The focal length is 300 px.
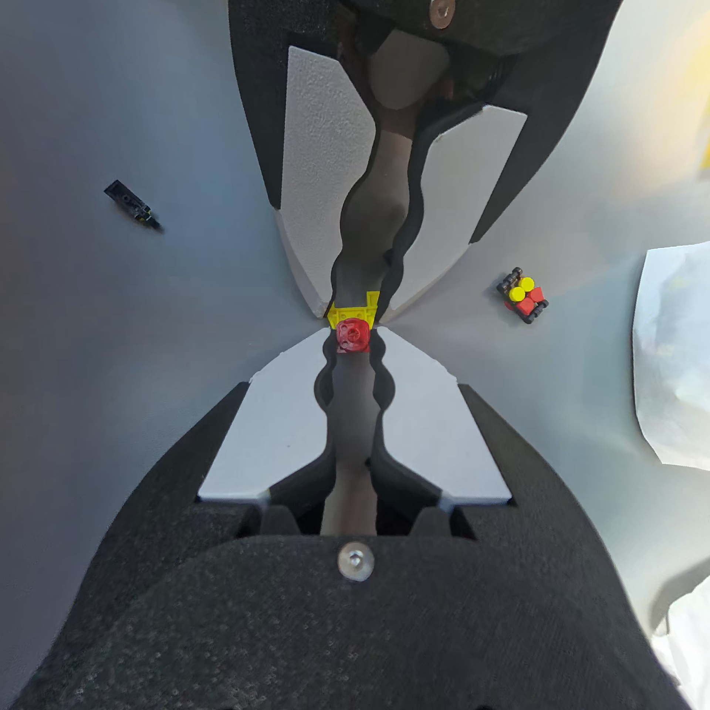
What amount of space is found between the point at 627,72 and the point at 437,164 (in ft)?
0.693

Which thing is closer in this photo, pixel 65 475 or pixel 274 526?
pixel 274 526

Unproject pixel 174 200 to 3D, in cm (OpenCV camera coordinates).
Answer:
(-8.5, -7.3, 14.0)

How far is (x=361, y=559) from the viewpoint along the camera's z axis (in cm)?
5.2

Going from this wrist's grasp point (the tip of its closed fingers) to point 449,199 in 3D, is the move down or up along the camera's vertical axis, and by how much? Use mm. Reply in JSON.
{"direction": "up", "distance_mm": 43}

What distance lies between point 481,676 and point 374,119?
120mm

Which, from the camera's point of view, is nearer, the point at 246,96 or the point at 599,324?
the point at 246,96

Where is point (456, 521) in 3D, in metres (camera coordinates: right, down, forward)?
(0.021, 0.035, 0.062)

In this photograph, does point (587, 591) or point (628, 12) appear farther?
point (628, 12)

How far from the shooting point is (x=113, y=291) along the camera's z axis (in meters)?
0.135

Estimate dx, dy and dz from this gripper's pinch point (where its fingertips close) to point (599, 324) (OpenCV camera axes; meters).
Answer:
(0.151, -0.009, 0.041)

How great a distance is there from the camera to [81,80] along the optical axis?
0.438ft

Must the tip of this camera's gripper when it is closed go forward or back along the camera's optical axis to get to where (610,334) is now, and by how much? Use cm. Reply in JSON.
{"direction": "forward", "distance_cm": 4.2}

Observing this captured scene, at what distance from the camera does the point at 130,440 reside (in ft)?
0.445

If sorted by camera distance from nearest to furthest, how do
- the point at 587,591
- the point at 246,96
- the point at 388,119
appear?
1. the point at 587,591
2. the point at 246,96
3. the point at 388,119

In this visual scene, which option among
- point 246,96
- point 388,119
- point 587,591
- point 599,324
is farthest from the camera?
point 599,324

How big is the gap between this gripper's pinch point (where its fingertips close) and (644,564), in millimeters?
236

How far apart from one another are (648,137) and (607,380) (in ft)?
0.523

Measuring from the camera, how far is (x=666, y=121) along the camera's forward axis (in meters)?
0.194

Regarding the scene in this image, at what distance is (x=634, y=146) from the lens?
19.0 centimetres

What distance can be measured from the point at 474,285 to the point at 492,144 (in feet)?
0.279

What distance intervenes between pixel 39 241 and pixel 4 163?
0.035 metres

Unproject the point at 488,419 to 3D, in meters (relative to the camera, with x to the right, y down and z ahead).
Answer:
(0.037, 0.018, 0.082)

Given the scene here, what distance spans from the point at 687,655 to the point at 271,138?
1.070ft

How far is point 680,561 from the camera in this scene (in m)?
0.193

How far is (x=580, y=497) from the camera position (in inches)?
7.09

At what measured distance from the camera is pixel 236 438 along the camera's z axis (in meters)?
0.075
